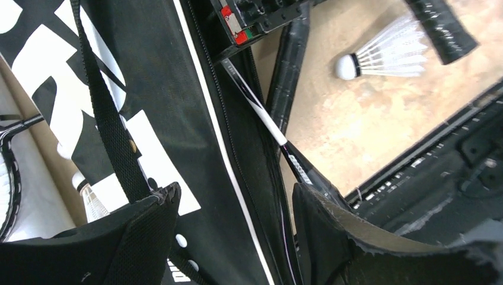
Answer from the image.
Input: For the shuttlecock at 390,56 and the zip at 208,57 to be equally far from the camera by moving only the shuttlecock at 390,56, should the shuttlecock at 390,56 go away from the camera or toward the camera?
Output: toward the camera
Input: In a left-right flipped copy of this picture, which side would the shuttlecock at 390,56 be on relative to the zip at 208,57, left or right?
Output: left
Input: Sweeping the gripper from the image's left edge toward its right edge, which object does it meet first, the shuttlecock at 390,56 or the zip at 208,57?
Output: the zip
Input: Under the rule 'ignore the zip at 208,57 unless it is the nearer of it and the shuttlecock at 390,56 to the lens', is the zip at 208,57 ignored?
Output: no
